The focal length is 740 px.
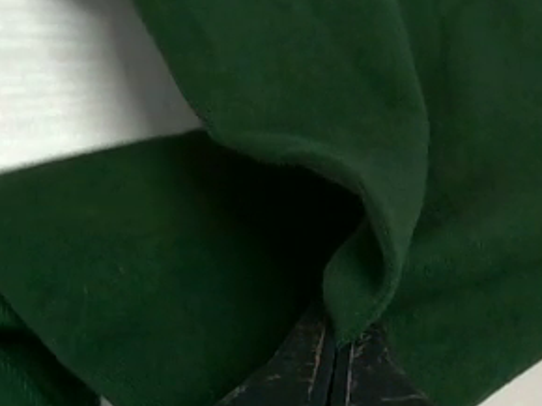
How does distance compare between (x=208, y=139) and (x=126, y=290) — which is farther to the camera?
(x=208, y=139)

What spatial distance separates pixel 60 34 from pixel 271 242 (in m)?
0.081

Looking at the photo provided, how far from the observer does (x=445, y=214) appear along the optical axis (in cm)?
19.0

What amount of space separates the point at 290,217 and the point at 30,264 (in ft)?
0.209

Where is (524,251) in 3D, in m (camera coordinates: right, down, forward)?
(0.069, 0.013, 0.194)

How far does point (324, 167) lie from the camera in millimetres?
155

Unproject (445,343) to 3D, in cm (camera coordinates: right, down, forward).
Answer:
(4.5, 3.6, 18.2)

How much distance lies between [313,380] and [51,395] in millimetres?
96

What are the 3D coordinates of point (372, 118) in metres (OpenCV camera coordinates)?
(0.026, -0.021, 0.185)

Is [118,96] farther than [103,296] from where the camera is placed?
Yes

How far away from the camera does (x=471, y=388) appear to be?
0.605 ft

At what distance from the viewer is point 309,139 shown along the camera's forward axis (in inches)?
6.82

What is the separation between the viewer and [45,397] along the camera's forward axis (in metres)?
0.176

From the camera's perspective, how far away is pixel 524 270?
196 millimetres

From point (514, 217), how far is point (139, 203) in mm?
99

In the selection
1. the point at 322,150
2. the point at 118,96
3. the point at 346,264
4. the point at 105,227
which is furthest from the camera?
the point at 118,96

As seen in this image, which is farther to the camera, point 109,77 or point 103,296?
point 109,77

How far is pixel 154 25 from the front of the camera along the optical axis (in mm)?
184

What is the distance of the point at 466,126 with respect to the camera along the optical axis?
0.210 m

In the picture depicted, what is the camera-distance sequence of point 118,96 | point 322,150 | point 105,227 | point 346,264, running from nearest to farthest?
point 346,264
point 322,150
point 105,227
point 118,96

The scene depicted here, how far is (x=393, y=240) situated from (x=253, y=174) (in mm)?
70

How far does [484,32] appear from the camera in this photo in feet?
0.762

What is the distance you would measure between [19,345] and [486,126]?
138mm
